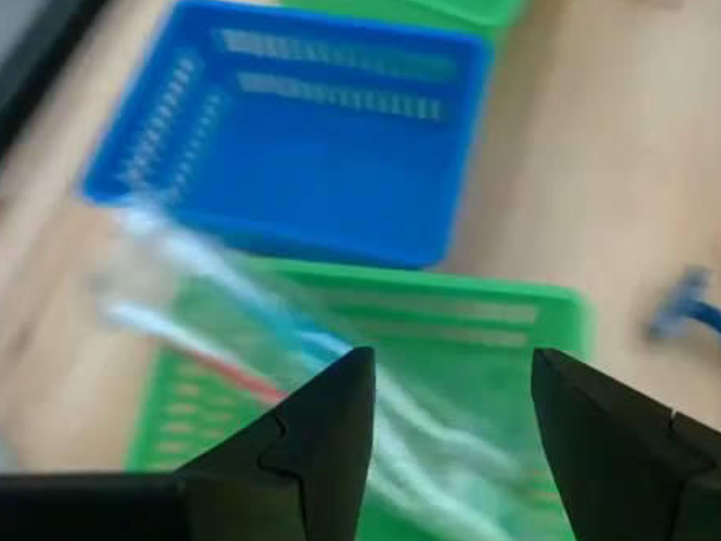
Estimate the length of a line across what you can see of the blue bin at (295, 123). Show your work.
True size ≈ 15.1 cm
Opposite edges: (120, 109), (467, 158)
Size in the image = √((467 - 120)² + (158 - 109)²) = 350 px
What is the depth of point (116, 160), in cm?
22.2
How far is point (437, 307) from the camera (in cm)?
20.4
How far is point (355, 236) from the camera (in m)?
0.258
